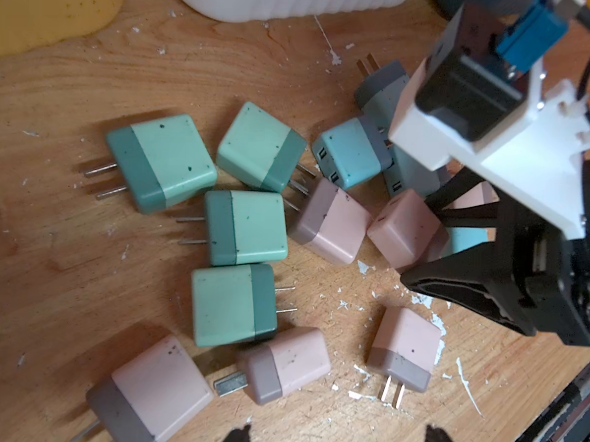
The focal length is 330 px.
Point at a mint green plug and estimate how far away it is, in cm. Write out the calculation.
Location: (160, 154)
Edges: (124, 177), (201, 141)
Apparent span = sqrt((201 - 124)^2 + (177 - 141)^2) = 85 px
Physical span ≈ 4.4 cm
Distance = focal length * physical span / apparent span = 330 * 4.4 / 85 = 17.1 cm
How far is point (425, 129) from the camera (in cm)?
13.5
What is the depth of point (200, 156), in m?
0.191
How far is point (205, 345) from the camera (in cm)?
18.0
